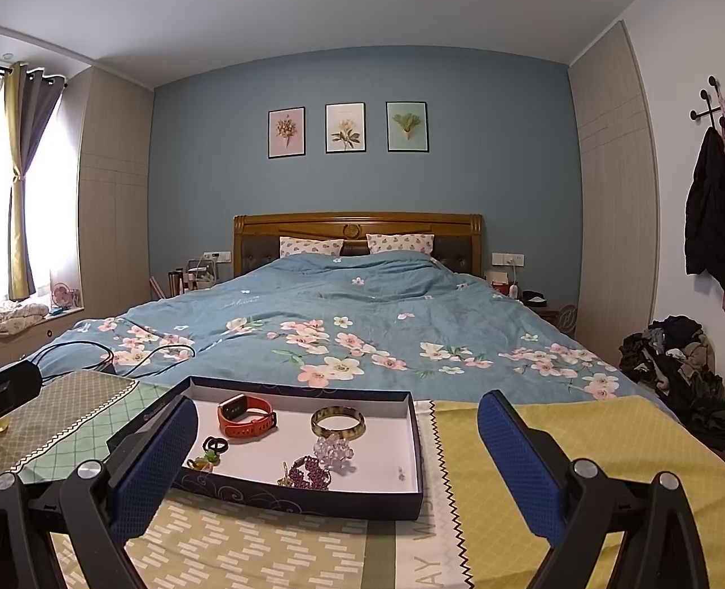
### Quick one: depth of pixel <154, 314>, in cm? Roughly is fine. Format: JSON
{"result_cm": 119}

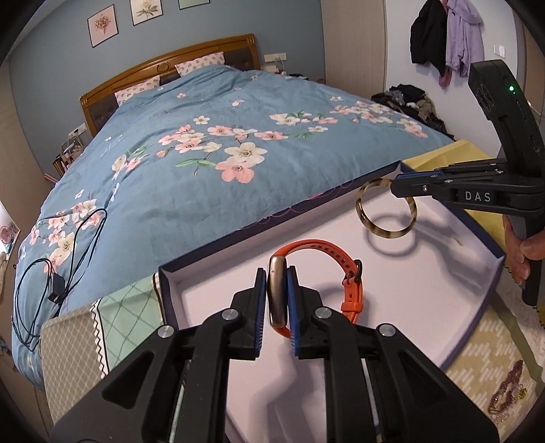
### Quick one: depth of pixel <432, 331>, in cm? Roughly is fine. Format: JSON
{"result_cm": 12}

